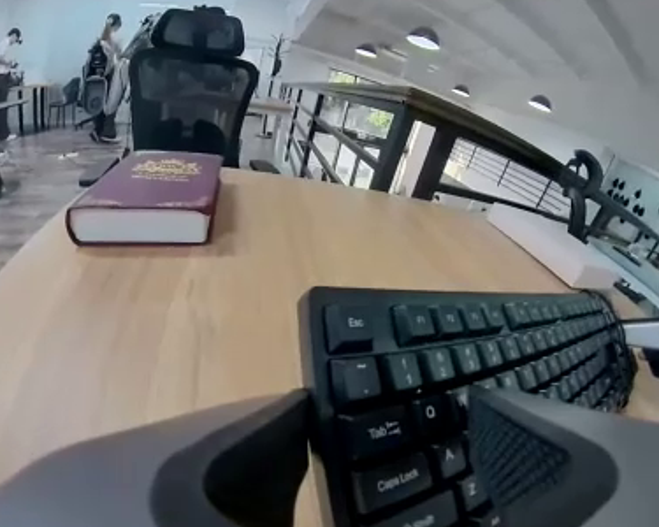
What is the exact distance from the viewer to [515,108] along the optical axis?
500.2 centimetres

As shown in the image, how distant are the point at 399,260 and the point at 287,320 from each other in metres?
0.192

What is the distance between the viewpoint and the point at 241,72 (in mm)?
969

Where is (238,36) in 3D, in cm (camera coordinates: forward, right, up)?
(82.9, -39.1, 86.0)

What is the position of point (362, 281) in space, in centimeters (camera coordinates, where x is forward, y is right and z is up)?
(30.4, 3.8, -2.2)

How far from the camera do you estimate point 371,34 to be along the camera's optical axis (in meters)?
5.463

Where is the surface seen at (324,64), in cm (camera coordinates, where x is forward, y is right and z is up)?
(610.1, -34.5, 529.1)

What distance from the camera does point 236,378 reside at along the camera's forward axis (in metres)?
0.182

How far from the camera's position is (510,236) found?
56.5 cm

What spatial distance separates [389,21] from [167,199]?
23.791ft

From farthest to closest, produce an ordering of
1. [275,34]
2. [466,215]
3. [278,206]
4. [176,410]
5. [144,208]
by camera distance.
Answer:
[275,34]
[466,215]
[278,206]
[144,208]
[176,410]

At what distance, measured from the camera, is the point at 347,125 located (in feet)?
24.329

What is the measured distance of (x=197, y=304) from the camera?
231mm

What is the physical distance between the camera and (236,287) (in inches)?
10.21

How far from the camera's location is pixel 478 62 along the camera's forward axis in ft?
16.194

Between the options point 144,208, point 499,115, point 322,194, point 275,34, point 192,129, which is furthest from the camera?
point 499,115

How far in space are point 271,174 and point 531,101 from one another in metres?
5.806

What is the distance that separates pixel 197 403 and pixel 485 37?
6.888m

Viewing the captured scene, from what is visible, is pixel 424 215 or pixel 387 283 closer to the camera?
pixel 387 283

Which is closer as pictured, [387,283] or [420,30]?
[387,283]

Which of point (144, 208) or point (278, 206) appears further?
point (278, 206)

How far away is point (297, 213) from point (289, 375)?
280 millimetres

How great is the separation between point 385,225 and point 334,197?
12.5 centimetres
